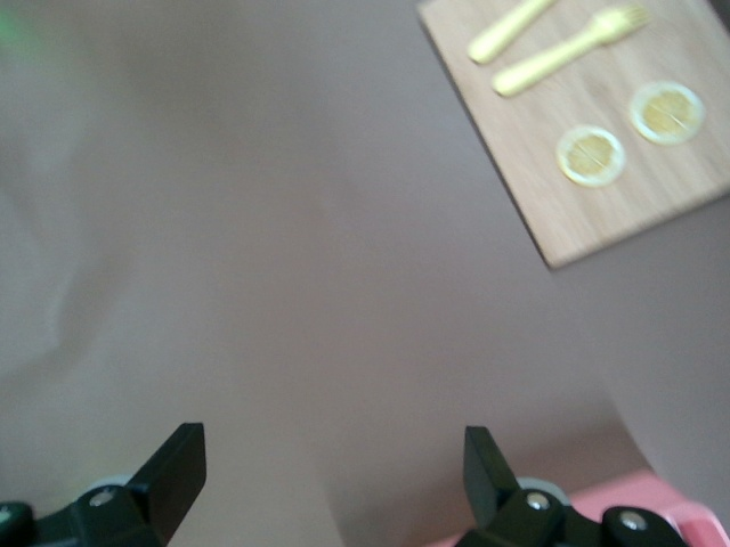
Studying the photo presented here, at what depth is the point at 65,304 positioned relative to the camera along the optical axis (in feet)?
2.092

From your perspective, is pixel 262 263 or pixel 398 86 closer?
pixel 398 86

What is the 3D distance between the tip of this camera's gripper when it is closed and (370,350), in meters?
0.350

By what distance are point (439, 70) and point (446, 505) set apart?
0.492 metres

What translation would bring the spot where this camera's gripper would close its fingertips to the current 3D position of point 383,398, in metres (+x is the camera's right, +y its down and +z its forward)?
(0.029, 0.081, 0.341)

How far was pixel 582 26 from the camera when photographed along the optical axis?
0.467 m

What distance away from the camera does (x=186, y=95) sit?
60.2 centimetres

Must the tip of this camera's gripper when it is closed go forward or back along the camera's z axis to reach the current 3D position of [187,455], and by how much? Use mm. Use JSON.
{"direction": "back", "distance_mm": 28}

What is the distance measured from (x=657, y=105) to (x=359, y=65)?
0.328 m

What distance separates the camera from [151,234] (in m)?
0.604

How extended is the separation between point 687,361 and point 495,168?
0.895 feet

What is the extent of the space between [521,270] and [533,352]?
0.088 meters

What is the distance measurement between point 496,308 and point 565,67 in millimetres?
268

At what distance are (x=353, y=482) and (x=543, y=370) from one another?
25.0cm

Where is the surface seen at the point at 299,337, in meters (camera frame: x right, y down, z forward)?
(-0.083, 0.076, 0.537)

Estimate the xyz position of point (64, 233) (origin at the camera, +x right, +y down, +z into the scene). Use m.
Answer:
(-0.448, -0.063, 0.646)

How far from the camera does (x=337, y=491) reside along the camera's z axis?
20.22 inches

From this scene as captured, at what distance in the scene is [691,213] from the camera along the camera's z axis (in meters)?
0.435

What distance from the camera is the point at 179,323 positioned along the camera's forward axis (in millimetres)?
583

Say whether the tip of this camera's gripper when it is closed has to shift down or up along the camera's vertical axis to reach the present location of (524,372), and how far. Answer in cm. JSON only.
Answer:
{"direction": "down", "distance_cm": 4.3}

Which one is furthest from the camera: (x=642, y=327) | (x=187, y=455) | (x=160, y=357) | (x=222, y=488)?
(x=160, y=357)

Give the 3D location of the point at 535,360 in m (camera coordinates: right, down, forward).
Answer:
(0.177, 0.090, 0.465)

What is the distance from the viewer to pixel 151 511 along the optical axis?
4.45 inches

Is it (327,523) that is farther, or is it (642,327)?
(327,523)

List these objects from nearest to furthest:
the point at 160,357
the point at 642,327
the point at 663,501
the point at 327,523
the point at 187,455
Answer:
the point at 187,455, the point at 663,501, the point at 642,327, the point at 327,523, the point at 160,357

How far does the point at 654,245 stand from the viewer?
0.442 metres

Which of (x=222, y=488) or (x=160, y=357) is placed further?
(x=160, y=357)
